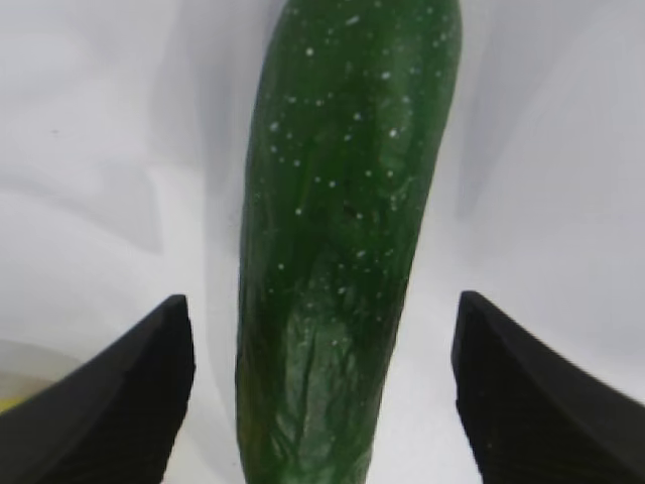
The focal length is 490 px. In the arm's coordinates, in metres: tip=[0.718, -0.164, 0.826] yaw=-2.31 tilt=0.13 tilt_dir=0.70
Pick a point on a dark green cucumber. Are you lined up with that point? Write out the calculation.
Dark green cucumber: at (342, 232)
Spot straight below the gripper: (320, 327)
Error right in the picture ≈ 0.006 m
Error up in the picture ≈ 0.029 m
Picture right, in the arm's axes = (cos(yaw), sin(yaw)) = (cos(-2.31), sin(-2.31)) = (-0.674, -0.739)
Picture up, in the arm's axes = (-sin(yaw), cos(yaw)) = (0.739, -0.674)
Move = error right × picture right + error up × picture up = 0.006 × (-0.674, -0.739) + 0.029 × (0.739, -0.674) = (0.017, -0.024) m
Goal = tip + move = (0.718, -0.164) + (0.017, -0.024) = (0.735, -0.188) m
Length of the move = √(0.017² + (-0.024)²) = 0.029 m
Lined up (within 0.02 m)? 0.029 ≥ 0.02, so no
